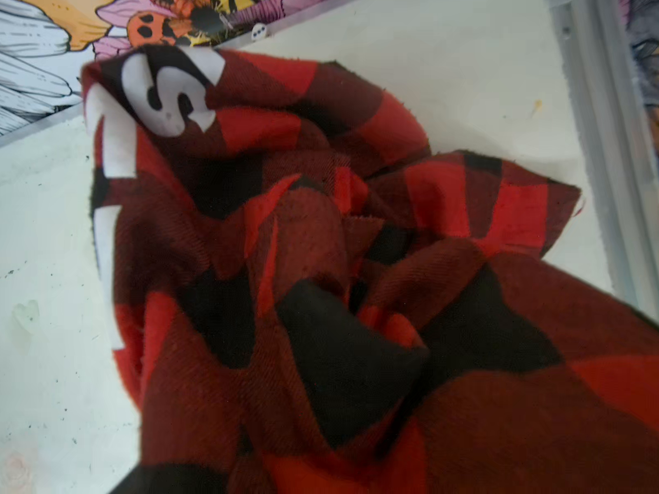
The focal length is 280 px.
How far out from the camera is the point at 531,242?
0.641ft

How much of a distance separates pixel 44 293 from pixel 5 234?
0.254 ft

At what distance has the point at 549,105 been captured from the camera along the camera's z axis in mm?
215

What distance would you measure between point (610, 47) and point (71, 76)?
47.0 centimetres

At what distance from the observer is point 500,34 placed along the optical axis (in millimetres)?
221

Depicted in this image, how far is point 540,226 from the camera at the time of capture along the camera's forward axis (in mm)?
196

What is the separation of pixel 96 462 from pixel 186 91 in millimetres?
344

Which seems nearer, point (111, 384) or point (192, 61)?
point (192, 61)

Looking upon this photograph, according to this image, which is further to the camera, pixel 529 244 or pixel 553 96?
pixel 553 96

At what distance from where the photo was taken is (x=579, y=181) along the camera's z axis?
21.1cm

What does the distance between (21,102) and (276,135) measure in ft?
1.07

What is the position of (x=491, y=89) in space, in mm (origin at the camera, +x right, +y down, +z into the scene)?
(117, -108, 220)

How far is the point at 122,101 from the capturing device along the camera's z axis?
9.4cm

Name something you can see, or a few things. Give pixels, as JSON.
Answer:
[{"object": "fabric", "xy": [347, 256]}]

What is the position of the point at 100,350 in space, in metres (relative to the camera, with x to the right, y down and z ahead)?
(-0.227, 0.096, 0.251)

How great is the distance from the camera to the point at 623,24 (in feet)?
0.84

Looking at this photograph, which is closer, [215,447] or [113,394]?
[215,447]

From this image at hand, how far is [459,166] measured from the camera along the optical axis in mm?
173
